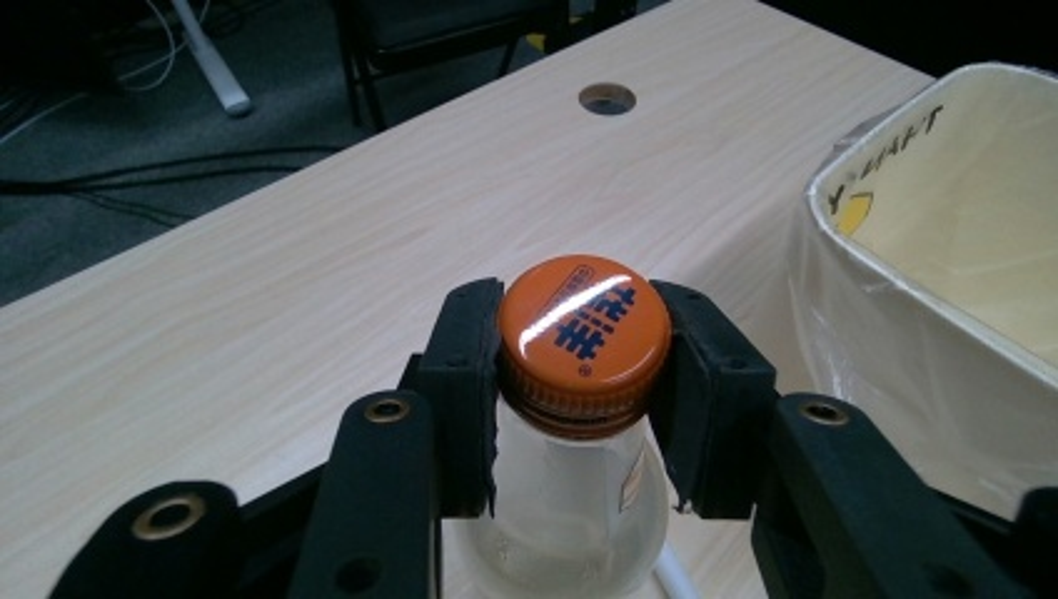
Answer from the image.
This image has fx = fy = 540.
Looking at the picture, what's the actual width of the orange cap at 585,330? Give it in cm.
Approximately 2.6 cm.
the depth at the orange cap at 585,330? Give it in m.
Looks like 0.088 m.
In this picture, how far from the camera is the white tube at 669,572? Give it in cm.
Around 24.7 cm.
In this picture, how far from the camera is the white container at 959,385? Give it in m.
It's 0.160 m away.
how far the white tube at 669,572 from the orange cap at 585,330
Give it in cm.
roughly 20.7 cm
